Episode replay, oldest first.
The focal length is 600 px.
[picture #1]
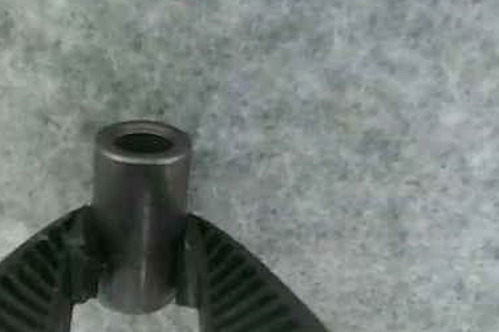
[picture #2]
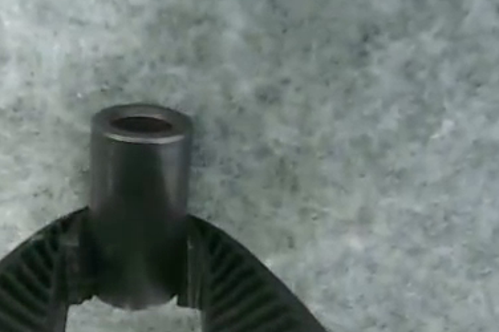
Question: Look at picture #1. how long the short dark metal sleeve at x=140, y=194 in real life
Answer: ~4.1 centimetres

